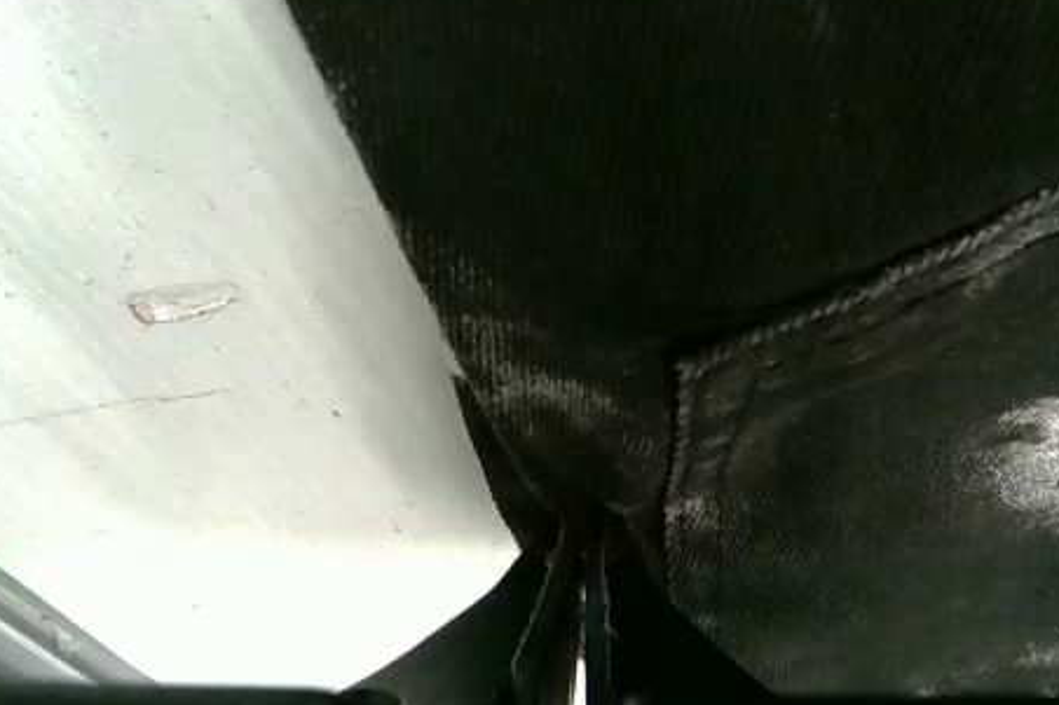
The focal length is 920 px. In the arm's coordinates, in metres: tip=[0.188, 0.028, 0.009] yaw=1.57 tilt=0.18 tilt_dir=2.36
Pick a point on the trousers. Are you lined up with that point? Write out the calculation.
Trousers: at (882, 137)
Spot straight below the gripper: (585, 532)
Error right in the image ≈ 0.032 m
Error up in the image ≈ 0.071 m
Image right, in the arm's axes = (cos(yaw), sin(yaw)) = (cos(1.57), sin(1.57)) = (0.001, 1.000)
Image up, in the arm's axes = (-sin(yaw), cos(yaw)) = (-1.000, 0.001)
Move = error right × image right + error up × image up = 0.032 × (0.001, 1.000) + 0.071 × (-1.000, 0.001) = (-0.071, 0.032) m
Goal = tip + move = (0.188, 0.028) + (-0.071, 0.032) = (0.117, 0.060) m
Length of the move = √((-0.071)² + 0.032²) = 0.078 m
Lined up (within 0.02 m)? 0.078 ≥ 0.02, so no
